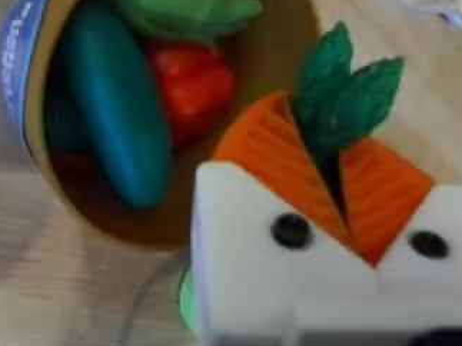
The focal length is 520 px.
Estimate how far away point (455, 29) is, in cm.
47.2
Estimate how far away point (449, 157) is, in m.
0.53
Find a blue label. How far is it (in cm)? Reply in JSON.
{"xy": [17, 32], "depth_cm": 20.0}
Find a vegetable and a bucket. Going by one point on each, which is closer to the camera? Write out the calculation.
Vegetable: pixel (107, 70), depth ≈ 18.5 cm
Bucket: pixel (266, 49), depth ≈ 26.3 cm
Compare the depths: 18.5 < 26.3
Closer to the camera: vegetable
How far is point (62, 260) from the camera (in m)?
0.31
